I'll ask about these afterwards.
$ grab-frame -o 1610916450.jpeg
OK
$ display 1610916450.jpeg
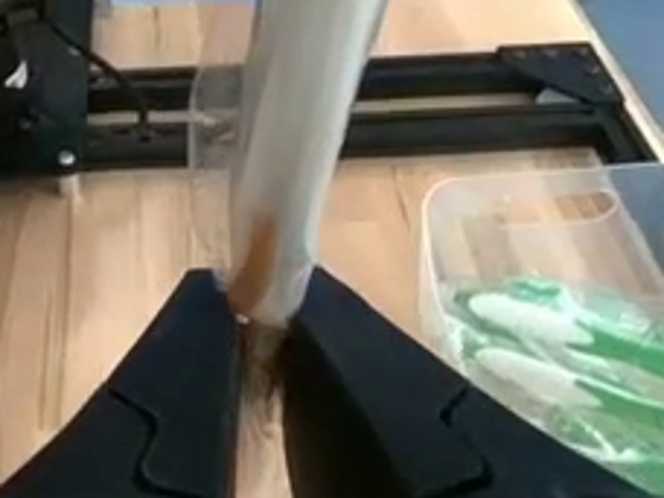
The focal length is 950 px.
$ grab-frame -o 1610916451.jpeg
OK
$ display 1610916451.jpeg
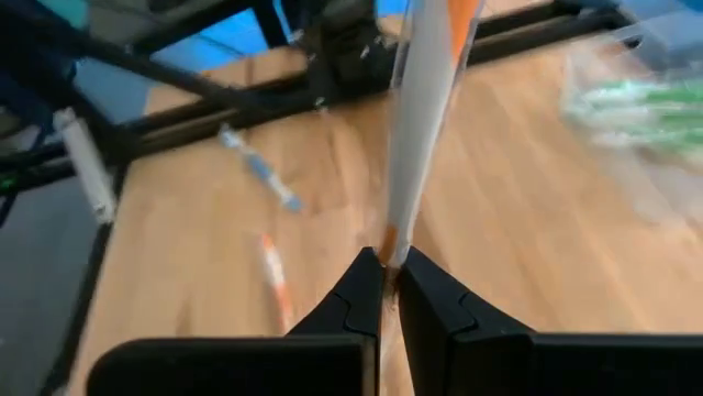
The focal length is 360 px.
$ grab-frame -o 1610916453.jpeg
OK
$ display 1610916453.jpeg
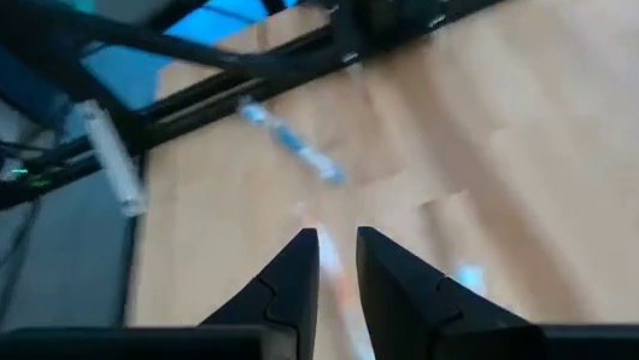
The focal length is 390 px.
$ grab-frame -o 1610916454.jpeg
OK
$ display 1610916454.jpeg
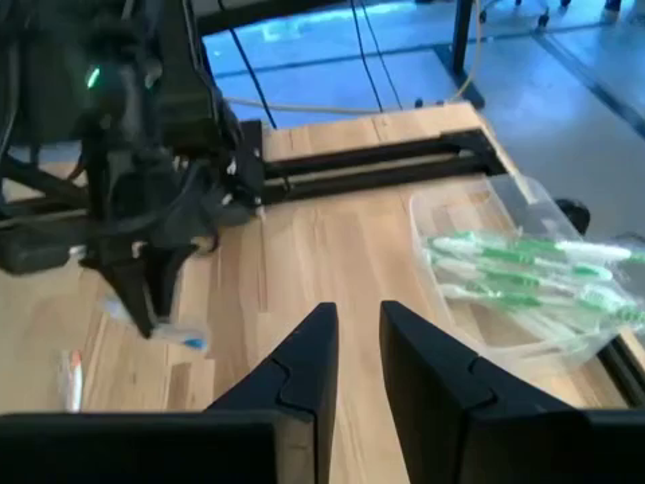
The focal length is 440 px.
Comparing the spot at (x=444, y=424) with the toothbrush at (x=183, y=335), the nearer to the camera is the spot at (x=444, y=424).
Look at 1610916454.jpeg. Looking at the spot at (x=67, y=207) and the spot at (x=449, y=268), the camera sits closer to the spot at (x=449, y=268).
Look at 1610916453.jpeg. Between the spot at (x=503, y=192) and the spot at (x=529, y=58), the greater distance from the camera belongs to the spot at (x=529, y=58).
